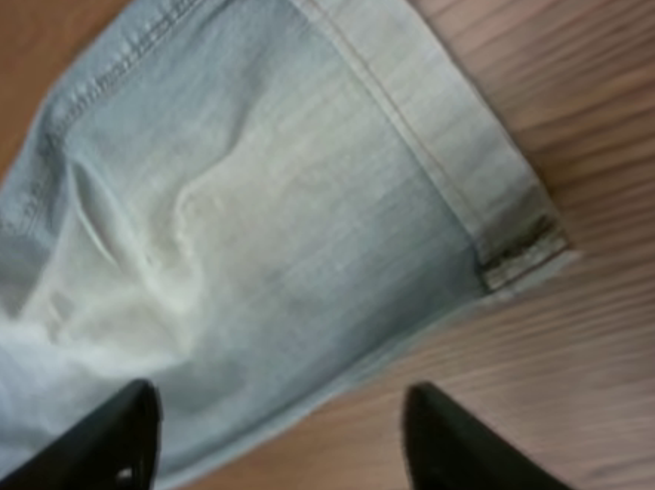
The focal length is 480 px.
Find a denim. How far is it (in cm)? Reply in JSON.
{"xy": [270, 205], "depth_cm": 25.1}
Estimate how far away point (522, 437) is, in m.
0.233
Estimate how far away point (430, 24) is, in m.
0.201
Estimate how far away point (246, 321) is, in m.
0.276
